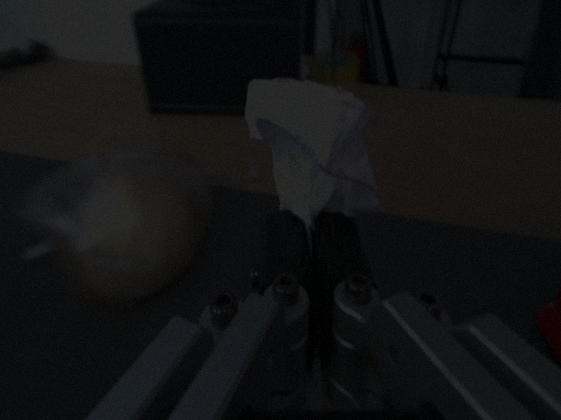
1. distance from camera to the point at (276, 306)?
about 8.1 cm
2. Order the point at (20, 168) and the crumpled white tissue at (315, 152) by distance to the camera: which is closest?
the crumpled white tissue at (315, 152)
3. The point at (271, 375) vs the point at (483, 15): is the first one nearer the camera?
yep
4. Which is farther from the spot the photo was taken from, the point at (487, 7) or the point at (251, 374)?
the point at (487, 7)
